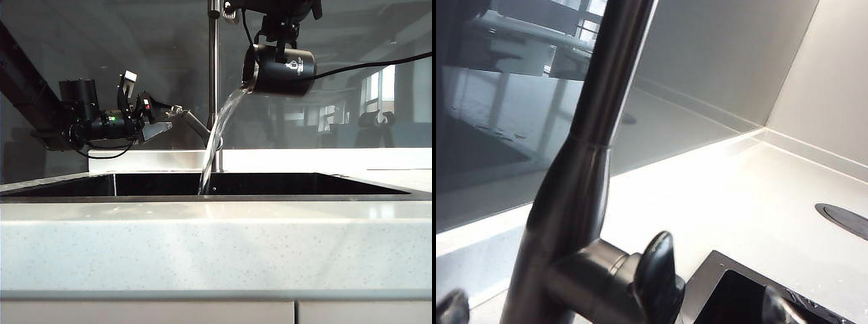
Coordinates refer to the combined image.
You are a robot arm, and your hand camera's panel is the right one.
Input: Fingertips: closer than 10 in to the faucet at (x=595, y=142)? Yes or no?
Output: yes
